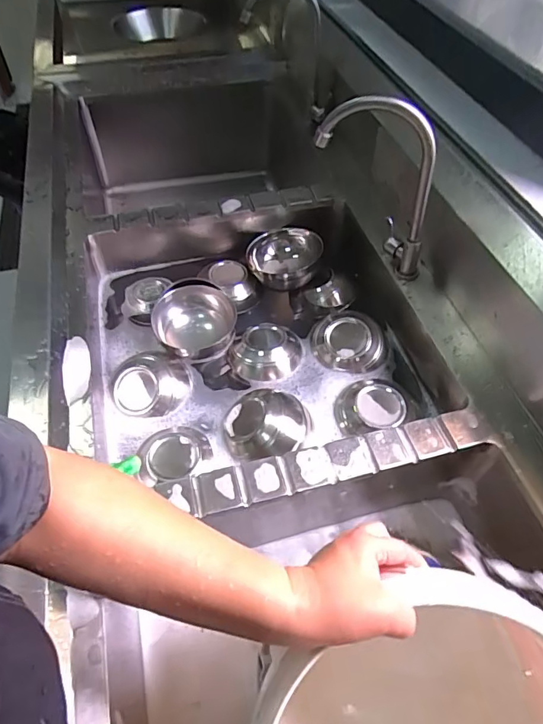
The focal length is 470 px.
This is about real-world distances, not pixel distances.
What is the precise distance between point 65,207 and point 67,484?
0.717 m

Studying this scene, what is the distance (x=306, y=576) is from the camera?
0.320 m

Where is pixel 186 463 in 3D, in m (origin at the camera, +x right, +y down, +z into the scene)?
(-0.124, 0.149, 0.692)

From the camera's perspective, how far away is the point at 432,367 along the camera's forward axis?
776 mm

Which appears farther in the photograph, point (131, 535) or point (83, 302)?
point (83, 302)

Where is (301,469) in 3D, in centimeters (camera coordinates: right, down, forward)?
(3.7, 13.4, 58.8)

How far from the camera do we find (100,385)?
77.4 cm

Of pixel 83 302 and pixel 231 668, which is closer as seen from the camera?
pixel 231 668

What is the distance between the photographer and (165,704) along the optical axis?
2.011 ft

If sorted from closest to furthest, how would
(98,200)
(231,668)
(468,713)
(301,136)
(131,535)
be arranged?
(131,535), (468,713), (231,668), (301,136), (98,200)

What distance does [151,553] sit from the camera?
30.2 cm

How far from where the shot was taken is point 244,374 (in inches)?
32.19

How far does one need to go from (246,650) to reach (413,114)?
0.739 meters

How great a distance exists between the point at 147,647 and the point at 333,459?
36.5 cm

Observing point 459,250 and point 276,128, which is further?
point 276,128

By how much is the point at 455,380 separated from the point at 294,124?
788 mm

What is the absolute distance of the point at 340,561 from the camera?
0.328 metres

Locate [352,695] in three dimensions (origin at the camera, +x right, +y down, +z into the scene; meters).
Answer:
(0.094, 0.387, 0.552)

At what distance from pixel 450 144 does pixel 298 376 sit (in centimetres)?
43.3

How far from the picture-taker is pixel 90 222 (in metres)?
0.898

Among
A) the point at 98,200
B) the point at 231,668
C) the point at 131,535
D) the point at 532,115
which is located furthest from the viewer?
the point at 98,200

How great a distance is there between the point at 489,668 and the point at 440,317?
47.1cm

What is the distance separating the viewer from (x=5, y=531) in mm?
279
